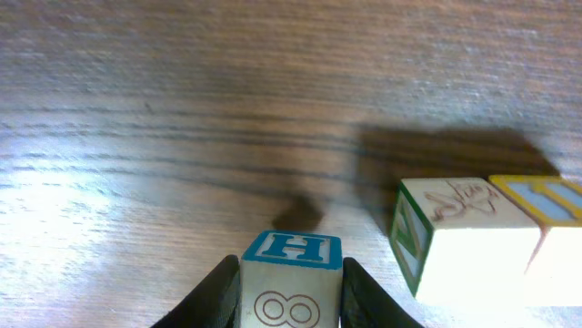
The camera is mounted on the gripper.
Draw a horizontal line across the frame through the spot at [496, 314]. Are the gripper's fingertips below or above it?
above
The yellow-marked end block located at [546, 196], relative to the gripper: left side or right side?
right
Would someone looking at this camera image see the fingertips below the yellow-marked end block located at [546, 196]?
yes
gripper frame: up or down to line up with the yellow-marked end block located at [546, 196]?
up
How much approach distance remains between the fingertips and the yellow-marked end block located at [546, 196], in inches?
0.4
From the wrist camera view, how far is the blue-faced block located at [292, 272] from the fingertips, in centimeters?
1.4
